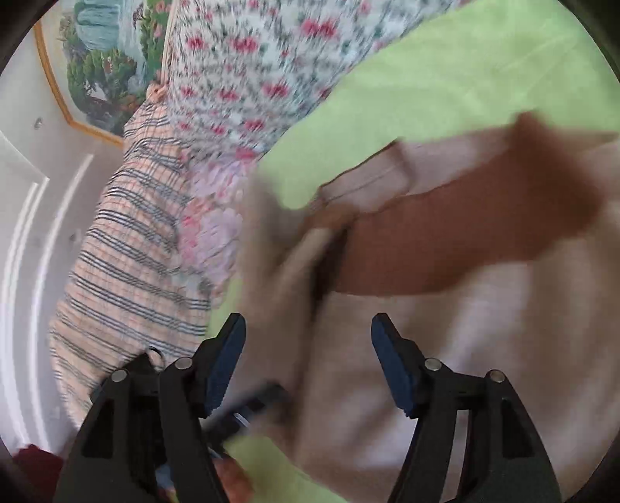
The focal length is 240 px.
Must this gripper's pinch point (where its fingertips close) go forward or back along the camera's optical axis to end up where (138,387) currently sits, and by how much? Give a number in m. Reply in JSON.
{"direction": "back", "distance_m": 0.066}

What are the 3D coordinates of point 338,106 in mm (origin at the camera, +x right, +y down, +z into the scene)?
(44, -217, 290)

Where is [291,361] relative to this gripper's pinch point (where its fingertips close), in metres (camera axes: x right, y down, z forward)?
(-0.014, 0.048, 0.056)

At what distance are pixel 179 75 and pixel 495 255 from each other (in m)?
0.56

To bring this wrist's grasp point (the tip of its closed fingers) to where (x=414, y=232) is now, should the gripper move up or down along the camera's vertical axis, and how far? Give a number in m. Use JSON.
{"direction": "up", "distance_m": 0.055}

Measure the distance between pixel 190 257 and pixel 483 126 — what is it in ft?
2.21

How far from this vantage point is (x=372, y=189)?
22.6cm

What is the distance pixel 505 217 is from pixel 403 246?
7.7 cm

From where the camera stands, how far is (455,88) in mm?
141

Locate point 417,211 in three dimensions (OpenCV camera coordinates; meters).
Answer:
(0.081, -0.035, 0.161)

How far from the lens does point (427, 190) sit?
165 millimetres

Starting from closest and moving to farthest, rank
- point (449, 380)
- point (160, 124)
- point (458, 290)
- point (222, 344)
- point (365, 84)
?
point (449, 380), point (222, 344), point (458, 290), point (365, 84), point (160, 124)

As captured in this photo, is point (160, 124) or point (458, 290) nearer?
point (458, 290)

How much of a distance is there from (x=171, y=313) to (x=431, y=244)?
2.165 ft

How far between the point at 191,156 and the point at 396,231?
660 mm

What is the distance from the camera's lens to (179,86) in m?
0.36

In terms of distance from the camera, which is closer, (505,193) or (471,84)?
(505,193)

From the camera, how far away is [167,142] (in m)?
0.56

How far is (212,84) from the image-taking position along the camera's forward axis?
1.107 feet

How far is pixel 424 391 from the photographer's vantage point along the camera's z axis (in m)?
0.07

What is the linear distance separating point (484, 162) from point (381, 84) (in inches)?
6.71

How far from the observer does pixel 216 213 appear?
58.3cm

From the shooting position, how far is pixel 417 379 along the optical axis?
0.232 feet

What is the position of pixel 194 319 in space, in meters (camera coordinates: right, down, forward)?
(-0.320, 0.170, 0.614)

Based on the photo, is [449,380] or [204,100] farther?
[204,100]

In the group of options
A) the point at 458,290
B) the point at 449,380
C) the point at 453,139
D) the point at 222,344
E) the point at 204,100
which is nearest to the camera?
the point at 449,380

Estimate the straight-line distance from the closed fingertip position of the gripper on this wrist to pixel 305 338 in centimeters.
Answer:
7.4
